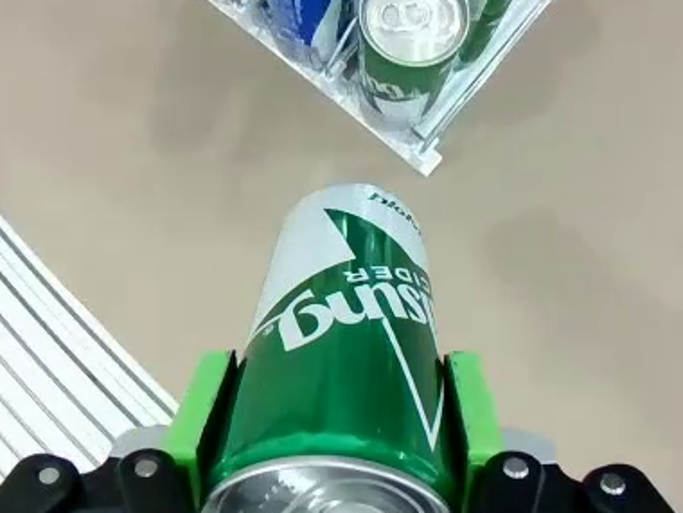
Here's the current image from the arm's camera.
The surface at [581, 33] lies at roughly 42 centimeters from the camera.
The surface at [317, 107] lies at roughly 43 centimeters from the camera.
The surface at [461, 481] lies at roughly 11 centimeters from the camera.
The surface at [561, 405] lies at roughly 42 centimeters from the camera.
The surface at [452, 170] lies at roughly 42 centimeters from the camera.
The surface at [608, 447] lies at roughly 41 centimeters from the camera.
